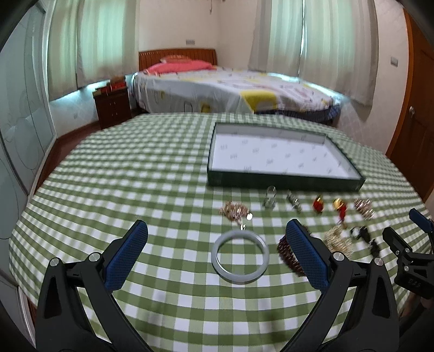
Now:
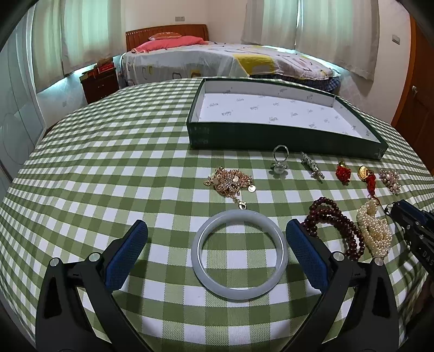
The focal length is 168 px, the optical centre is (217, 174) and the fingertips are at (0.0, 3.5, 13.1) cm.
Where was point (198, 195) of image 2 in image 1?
[214, 219]
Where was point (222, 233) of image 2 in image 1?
[229, 244]
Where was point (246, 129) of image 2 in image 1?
[248, 176]
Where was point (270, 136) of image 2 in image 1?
[264, 179]
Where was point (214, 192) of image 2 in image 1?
[225, 218]
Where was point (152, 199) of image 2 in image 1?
[183, 221]
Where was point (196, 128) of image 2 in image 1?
[213, 173]
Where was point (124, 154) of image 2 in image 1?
[156, 185]
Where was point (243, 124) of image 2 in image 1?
[246, 173]
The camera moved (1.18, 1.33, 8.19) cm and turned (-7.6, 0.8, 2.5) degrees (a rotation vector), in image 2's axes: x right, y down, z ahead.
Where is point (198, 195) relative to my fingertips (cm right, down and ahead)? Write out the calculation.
In image 1: (214, 219)
Lens distortion: small
Corrected for the turn = (214, 219) rotated by (7.6, -0.8, -2.5) degrees = (213, 196)
Parallax in x = 213 - 198 = 15 px
Pixels from centre = 213 - 217 = -4 px
Depth = (focal length × move right - pixels from centre × move ahead) / parallax = (168 × 1.18 - (-4) × 8.19) / 15 = (198.24 - (-32.76)) / 15 = 231 / 15 = 15.4 cm
Right of the camera = (x - centre x) × depth / focal length = (198 - 217) × 15.4 / 168 = -1.7 cm
Down from the camera = (y - centre y) × depth / focal length = (195 - 174) × 15.4 / 168 = 1.9 cm
Offset = (right, down, depth) - fingertips = (-1.7, 1.9, 15.4) - (0.0, 3.5, 13.1) = (-1.7, -1.6, 2.3) cm
Between the fingers? no
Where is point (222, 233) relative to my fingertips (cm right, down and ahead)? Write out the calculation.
In image 1: (229, 244)
Lens distortion: too large to triangulate
Depth by eye ≈ 12.2 cm
Right of the camera ≈ 0.4 cm
Down from the camera ≈ 4.5 cm
Offset = (right, down, depth) - fingertips = (0.4, 4.5, 12.2) - (0.0, 3.5, 13.1) = (0.4, 1.0, -0.9) cm
Between the fingers? yes
